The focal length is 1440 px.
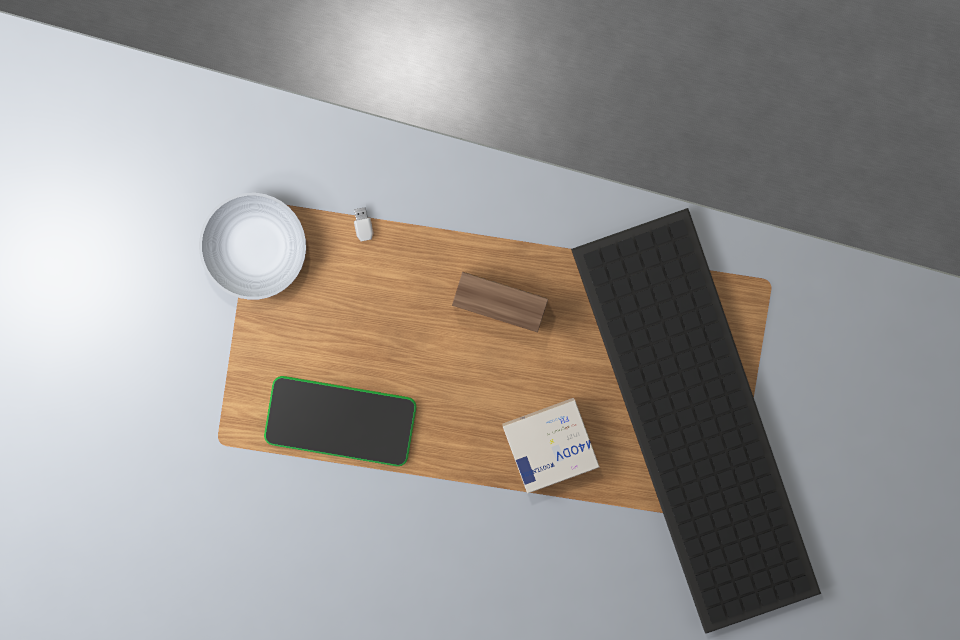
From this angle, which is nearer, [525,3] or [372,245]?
[372,245]

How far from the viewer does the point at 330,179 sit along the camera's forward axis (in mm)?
1525

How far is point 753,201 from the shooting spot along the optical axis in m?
2.22

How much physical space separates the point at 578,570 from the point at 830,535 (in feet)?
0.89

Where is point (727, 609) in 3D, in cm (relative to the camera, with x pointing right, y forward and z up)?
(26.2, 152.8, -30.7)

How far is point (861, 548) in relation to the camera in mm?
1543

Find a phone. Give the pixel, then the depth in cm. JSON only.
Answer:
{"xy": [340, 421], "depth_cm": 152.7}

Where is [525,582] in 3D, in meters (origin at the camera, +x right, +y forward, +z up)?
(0.049, 1.544, -0.281)

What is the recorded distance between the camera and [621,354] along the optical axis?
151.9 centimetres

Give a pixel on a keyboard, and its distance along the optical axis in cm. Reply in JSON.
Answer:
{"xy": [696, 420], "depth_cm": 152.2}

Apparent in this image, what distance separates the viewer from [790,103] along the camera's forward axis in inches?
87.23

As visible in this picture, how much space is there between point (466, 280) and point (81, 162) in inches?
16.89

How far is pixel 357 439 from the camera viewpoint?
1528 millimetres

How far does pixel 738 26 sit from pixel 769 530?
3.162ft

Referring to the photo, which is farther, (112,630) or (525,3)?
(525,3)

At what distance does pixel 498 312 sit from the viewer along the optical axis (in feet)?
4.87

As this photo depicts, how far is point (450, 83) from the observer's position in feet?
7.26

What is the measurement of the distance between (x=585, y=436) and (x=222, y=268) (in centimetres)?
42.0
